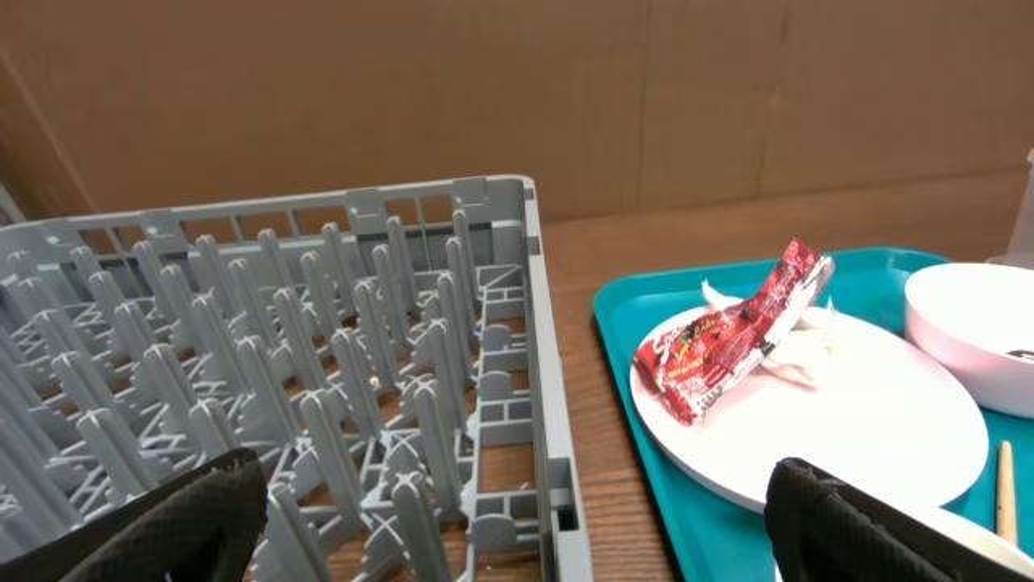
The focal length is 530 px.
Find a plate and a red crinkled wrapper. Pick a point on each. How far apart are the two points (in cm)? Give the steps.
Plate: pixel (884, 427), depth: about 29.8 cm
Red crinkled wrapper: pixel (687, 362), depth: about 32.7 cm
Offset in the image plane: about 11.0 cm
Depth offset = 32.7 - 29.8 = 2.9 cm
Straight-line distance = sqrt(offset in the image plane^2 + depth offset^2) = sqrt(11.0^2 + 2.9^2) = 11.4 cm
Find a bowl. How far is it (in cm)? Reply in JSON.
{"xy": [966, 298], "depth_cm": 35.3}
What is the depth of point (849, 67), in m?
0.553
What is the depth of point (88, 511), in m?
0.287
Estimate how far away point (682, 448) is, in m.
0.292
